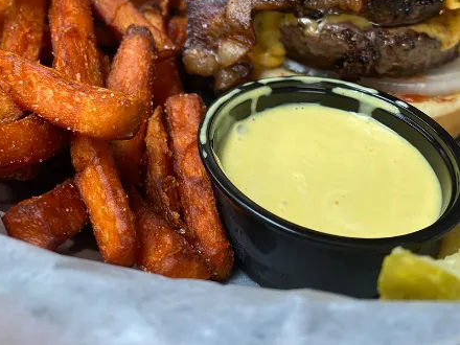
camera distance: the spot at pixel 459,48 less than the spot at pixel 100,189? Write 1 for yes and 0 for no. 0
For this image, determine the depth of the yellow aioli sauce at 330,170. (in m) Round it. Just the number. 0.23
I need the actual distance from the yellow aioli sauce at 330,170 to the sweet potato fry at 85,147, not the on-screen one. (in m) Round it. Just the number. 0.06
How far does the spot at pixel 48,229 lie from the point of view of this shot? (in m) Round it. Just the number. 0.21
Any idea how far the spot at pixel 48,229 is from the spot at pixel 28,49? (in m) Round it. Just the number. 0.05
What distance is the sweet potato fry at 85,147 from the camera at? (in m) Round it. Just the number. 0.22
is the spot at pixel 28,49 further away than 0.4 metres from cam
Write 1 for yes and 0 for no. 0
